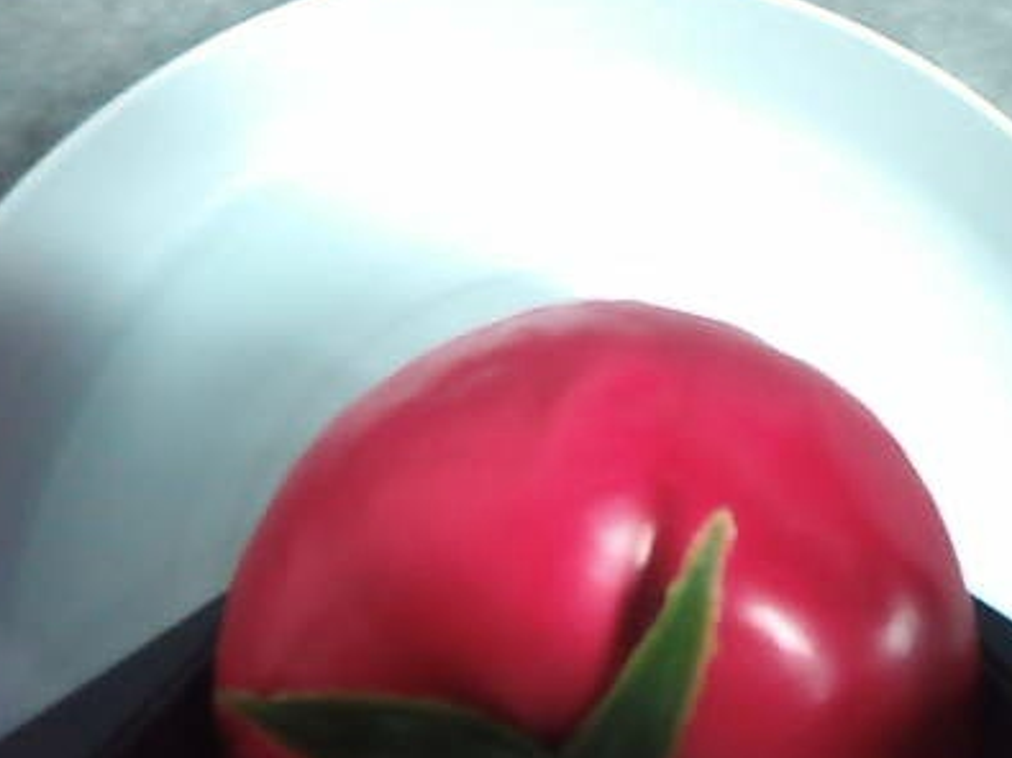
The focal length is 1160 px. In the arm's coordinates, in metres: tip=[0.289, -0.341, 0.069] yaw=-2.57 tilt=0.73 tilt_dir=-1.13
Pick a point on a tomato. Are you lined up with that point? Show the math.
Tomato: pixel (475, 554)
Spot straight below the gripper: (602, 616)
Error right in the picture ≈ -0.014 m
Error up in the picture ≈ 0.002 m
Picture right, in the arm's axes = (cos(yaw), sin(yaw)) = (cos(-2.57), sin(-2.57)) = (-0.841, -0.541)
Picture up, in the arm's axes = (-sin(yaw), cos(yaw)) = (0.541, -0.841)
Move = error right × picture right + error up × picture up = -0.014 × (-0.841, -0.541) + 0.002 × (0.541, -0.841) = (0.013, 0.006) m
Goal = tip + move = (0.289, -0.341) + (0.013, 0.006) = (0.302, -0.335) m
Distance to move = √(0.013² + 0.006²) = 0.014 m
Lined up (within 0.02 m)? 0.014 < 0.02, so yes
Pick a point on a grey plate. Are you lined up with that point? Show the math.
Grey plate: pixel (406, 157)
Spot straight below the gripper: (602, 616)
Error right in the picture ≈ -0.025 m
Error up in the picture ≈ 0.072 m
Picture right, in the arm's axes = (cos(yaw), sin(yaw)) = (cos(-2.57), sin(-2.57)) = (-0.841, -0.541)
Picture up, in the arm's axes = (-sin(yaw), cos(yaw)) = (0.541, -0.841)
Move = error right × picture right + error up × picture up = -0.025 × (-0.841, -0.541) + 0.072 × (0.541, -0.841) = (0.060, -0.047) m
Goal = tip + move = (0.289, -0.341) + (0.060, -0.047) = (0.349, -0.388) m
Distance to move = √(0.060² + (-0.047)²) = 0.076 m
Lined up (within 0.02 m)? 0.076 ≥ 0.02, so no
